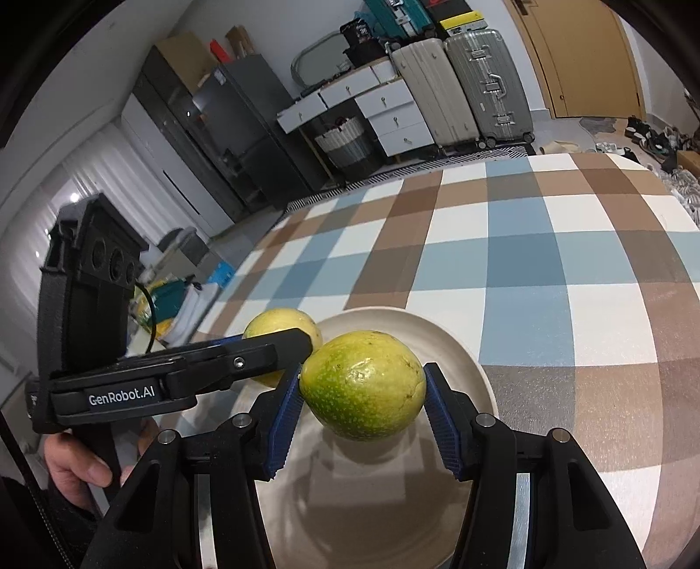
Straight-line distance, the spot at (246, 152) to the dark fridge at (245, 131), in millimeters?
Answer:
The distance is about 213mm.
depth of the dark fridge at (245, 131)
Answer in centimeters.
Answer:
Estimated at 168cm.
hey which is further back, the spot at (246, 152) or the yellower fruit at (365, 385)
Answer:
I'd go with the spot at (246, 152).
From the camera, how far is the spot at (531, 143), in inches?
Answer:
Around 44in.
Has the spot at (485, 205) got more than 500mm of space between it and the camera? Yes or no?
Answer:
no
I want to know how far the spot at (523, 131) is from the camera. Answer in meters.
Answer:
I'd estimate 1.10m.
